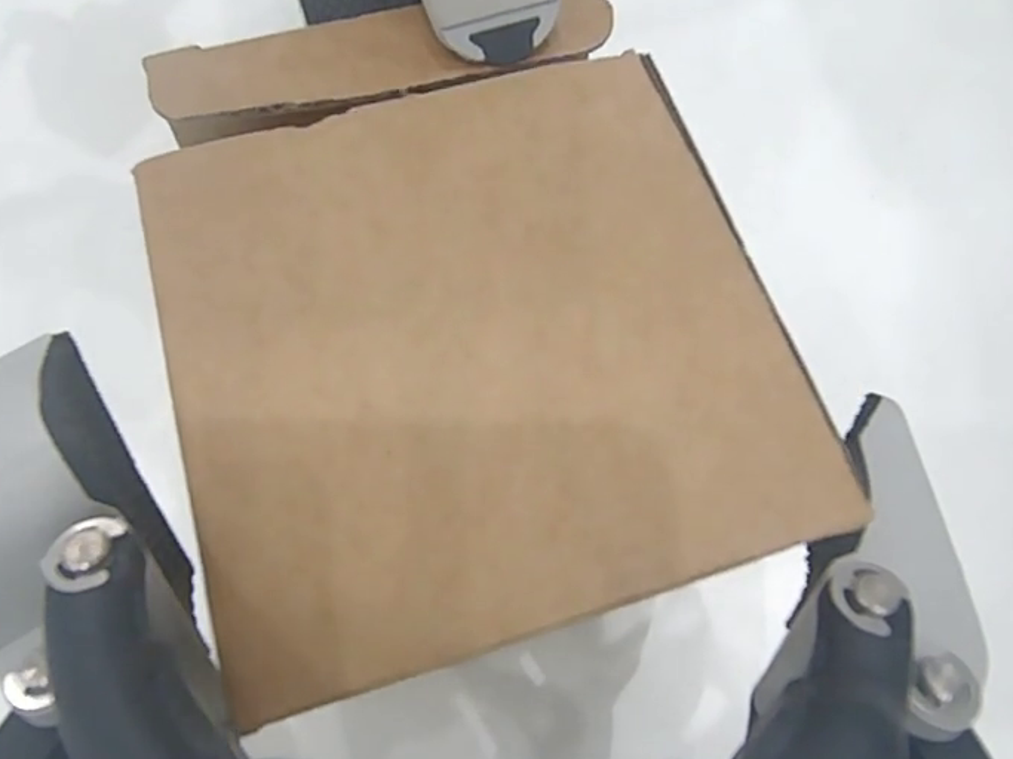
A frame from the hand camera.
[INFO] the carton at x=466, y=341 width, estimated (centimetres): 8.4
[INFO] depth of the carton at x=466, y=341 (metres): 0.098
